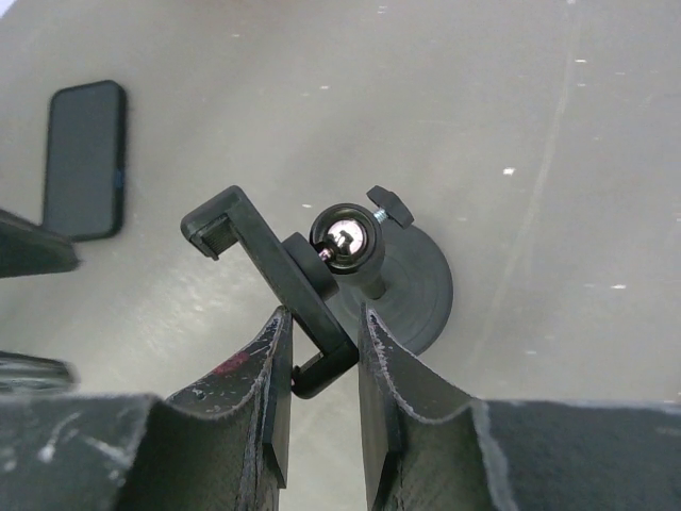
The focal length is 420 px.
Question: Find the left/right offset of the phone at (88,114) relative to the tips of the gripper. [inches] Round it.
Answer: 9 inches left

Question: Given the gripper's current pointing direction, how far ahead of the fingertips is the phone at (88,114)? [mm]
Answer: 269 millimetres

